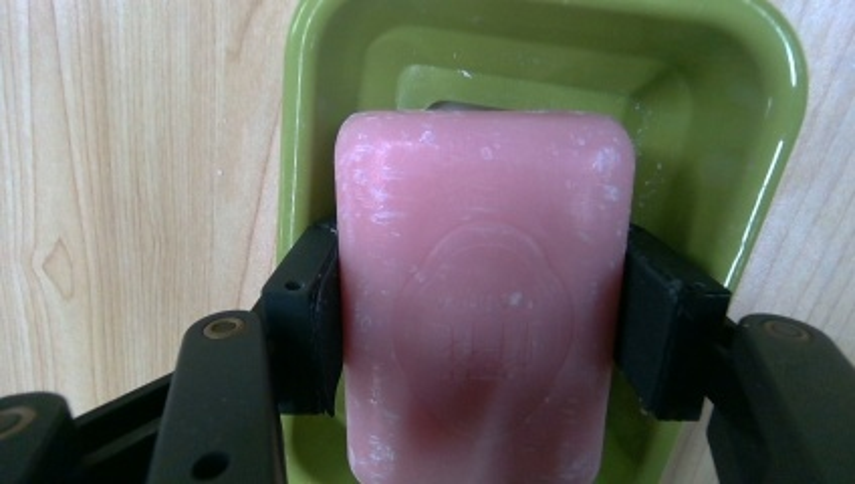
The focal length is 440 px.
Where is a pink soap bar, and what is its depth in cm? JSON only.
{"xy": [484, 196], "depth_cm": 7.1}
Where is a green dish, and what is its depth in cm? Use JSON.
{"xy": [684, 65], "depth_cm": 8.7}
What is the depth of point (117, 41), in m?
0.119
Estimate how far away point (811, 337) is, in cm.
6.6
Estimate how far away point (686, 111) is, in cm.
9.4
